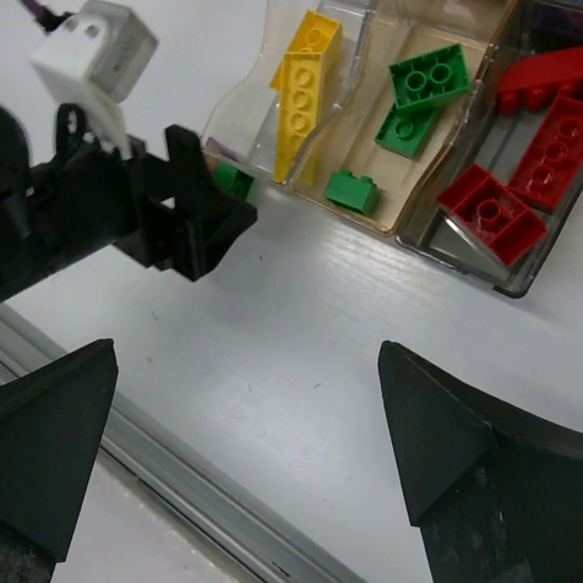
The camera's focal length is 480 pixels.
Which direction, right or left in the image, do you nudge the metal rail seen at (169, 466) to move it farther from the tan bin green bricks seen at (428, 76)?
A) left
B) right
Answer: A) left
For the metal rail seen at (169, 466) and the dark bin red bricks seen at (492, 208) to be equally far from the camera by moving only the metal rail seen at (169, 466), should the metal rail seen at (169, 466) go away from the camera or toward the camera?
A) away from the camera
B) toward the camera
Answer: B) toward the camera
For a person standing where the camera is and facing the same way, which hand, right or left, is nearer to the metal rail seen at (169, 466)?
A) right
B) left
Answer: B) left
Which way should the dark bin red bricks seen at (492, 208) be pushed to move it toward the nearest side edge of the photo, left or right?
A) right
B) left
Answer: A) right
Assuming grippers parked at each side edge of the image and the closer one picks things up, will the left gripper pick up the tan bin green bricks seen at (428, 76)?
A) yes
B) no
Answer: B) no
